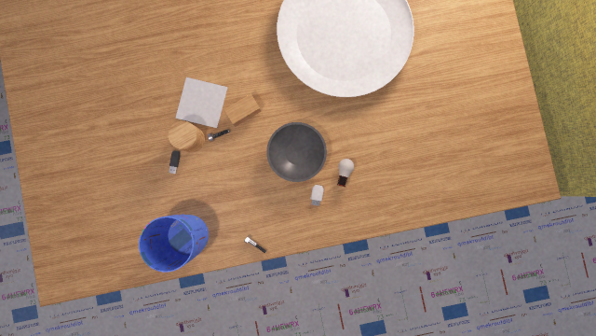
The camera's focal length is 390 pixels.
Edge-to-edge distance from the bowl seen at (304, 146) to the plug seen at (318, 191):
2.2 cm
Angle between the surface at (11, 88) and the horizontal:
0°
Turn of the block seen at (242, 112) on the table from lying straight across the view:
31°
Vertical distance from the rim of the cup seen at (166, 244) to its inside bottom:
11.5 cm
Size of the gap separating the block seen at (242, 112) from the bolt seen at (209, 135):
1.2 cm
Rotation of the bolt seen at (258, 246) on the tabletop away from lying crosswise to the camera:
35°
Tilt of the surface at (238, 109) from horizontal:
0°
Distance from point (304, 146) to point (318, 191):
8.4 cm
